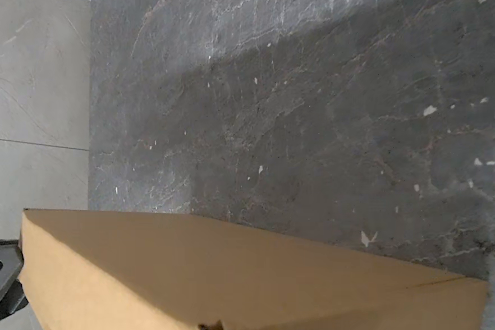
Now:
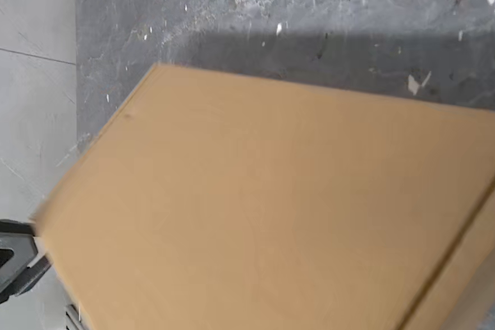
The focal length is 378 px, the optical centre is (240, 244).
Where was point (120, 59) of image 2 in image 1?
[128, 160]
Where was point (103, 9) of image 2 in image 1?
[114, 114]
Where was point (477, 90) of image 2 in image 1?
[412, 254]
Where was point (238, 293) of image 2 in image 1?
out of view
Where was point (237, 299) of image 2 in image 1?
out of view
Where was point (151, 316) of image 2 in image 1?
out of view
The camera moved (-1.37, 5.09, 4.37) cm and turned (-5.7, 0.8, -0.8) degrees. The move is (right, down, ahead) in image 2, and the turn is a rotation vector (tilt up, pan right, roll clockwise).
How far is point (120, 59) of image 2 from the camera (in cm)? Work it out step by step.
In image 1: (128, 160)
Lens distortion: small, but non-square pixels can throw off triangulation
Estimated depth ≈ 46.9 cm
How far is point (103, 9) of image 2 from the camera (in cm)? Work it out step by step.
In image 1: (114, 114)
Lens distortion: small, but non-square pixels can throw off triangulation
Estimated depth ≈ 50.0 cm
